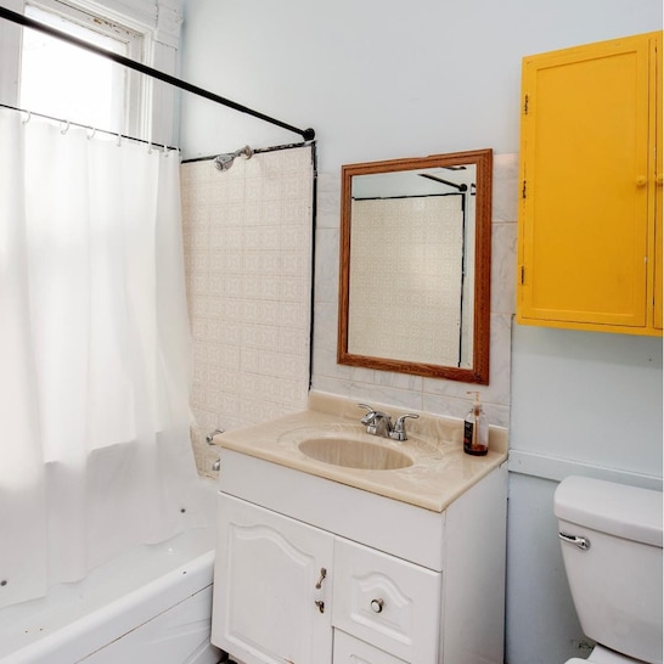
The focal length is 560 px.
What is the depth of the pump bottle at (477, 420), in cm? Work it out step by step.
Endpoints: (476, 392), (476, 456)
Actual size ≈ 19.1 cm
Size in the image = 456 − 392 = 64 px
Depth = focal length × actual size / size in the image = 560 × 19.1 / 64 = 167.1 cm
